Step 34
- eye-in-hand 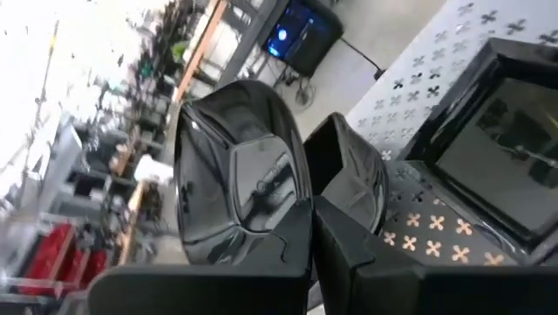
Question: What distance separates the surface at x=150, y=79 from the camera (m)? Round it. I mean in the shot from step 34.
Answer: Close to 4.6 m.

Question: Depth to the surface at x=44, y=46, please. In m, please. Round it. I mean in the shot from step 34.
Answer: The surface at x=44, y=46 sits about 4.0 m away.

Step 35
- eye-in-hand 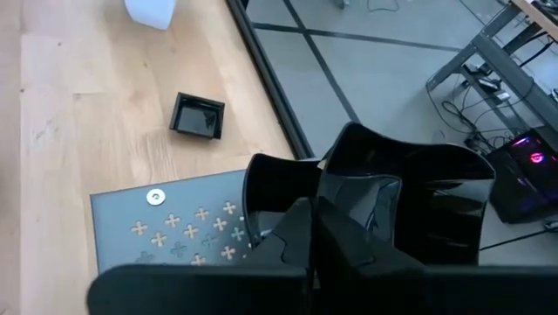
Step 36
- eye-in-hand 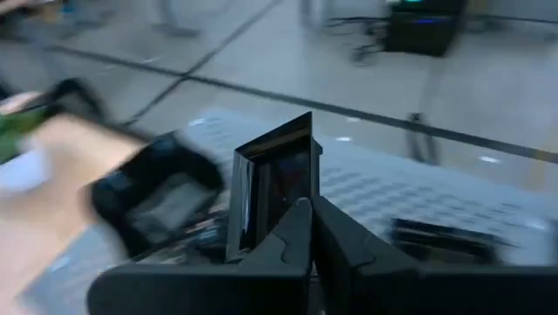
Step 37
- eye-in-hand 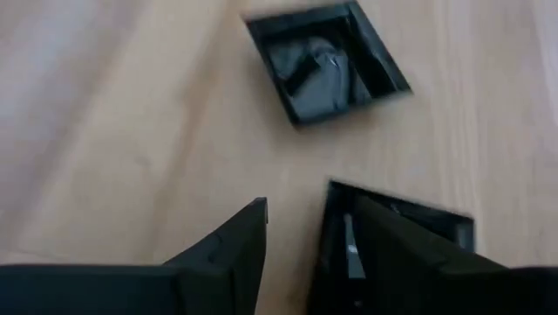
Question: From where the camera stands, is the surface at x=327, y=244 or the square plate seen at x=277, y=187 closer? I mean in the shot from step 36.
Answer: The surface at x=327, y=244 is nearer the lens.

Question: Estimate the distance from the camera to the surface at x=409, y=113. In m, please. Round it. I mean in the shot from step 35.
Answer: Looks like 2.2 m.

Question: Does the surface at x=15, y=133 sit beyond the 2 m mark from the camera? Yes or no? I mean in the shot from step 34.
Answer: Yes.

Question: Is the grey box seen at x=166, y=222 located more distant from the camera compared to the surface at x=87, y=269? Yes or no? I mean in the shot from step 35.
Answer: No.

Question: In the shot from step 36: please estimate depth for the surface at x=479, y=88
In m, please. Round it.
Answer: Depth: 1.7 m.

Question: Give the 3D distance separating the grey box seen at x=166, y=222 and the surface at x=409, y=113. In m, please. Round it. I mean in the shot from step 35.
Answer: It's about 2.3 m.

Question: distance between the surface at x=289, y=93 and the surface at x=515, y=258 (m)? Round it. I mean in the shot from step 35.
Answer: Around 1.7 m.

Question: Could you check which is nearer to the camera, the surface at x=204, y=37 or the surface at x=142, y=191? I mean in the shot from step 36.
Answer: Should be the surface at x=142, y=191.

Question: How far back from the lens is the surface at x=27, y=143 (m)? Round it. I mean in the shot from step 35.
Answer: The camera is 0.3 m from the surface at x=27, y=143.

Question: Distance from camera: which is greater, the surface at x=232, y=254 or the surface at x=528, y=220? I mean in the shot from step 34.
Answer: The surface at x=232, y=254, by depth.

